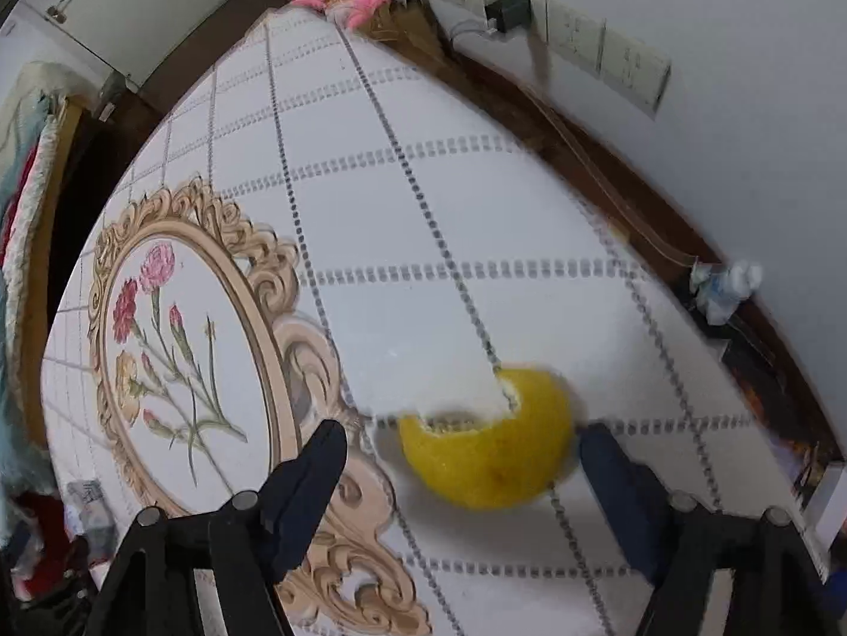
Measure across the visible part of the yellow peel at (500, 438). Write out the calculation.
Physical size: about 5.2 cm
Edge pixels: (421, 481), (571, 402)
Apparent size = sqrt((571 - 421)^2 + (481 - 402)^2) = 170 px
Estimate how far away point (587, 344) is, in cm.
12.3
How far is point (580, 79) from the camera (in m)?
0.412
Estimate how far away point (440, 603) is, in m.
0.117
